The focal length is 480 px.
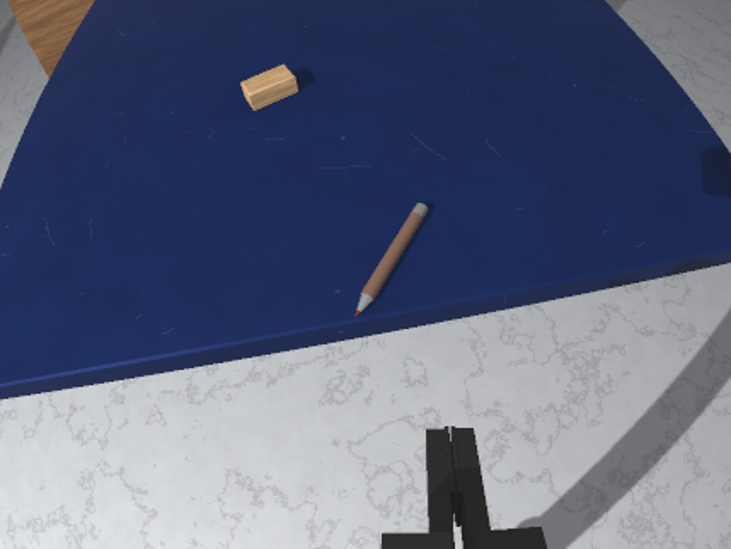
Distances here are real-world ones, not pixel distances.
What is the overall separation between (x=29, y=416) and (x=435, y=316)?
4.835 feet

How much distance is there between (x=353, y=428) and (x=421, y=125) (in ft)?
2.915

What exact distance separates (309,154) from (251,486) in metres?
0.946

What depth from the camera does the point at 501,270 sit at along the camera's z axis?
1.074ft

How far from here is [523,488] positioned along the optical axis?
101.5cm

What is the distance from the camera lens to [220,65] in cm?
48.9

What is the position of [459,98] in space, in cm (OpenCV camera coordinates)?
(8.4, -16.6, 42.5)

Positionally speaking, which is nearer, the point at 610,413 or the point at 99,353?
the point at 99,353

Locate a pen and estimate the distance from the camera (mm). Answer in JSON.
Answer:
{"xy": [392, 256], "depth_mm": 330}

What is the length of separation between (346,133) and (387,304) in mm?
170

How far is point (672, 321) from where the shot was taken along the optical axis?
1.184 meters

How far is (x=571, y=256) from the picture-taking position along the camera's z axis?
1.077 feet

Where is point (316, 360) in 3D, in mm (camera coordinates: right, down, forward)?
(-130, 222, 1234)

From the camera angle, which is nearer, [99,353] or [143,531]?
[99,353]

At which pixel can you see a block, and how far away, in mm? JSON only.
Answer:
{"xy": [270, 87], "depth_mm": 425}

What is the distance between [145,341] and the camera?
325mm

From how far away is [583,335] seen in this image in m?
1.196

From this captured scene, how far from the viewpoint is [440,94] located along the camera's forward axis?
429mm
